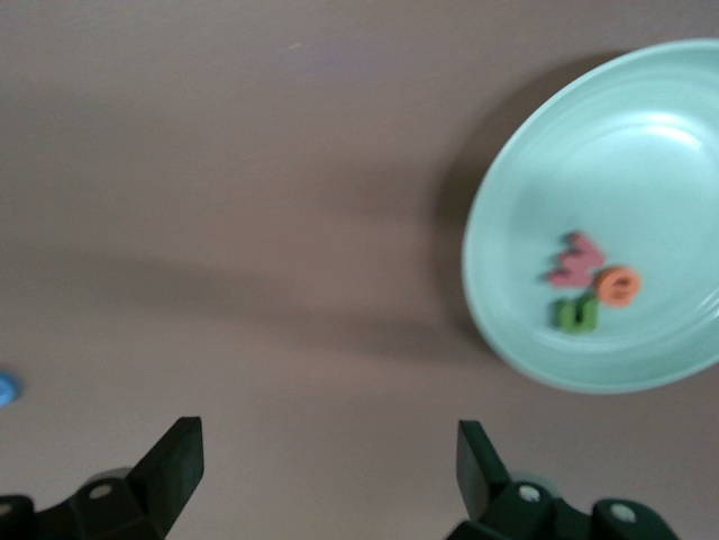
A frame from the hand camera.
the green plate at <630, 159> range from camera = 240 mm
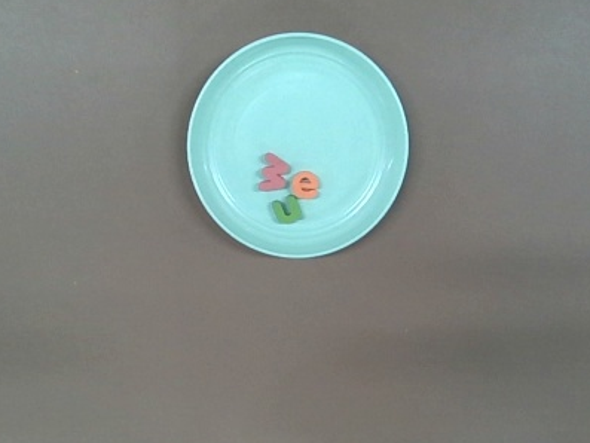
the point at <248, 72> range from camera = 525 mm
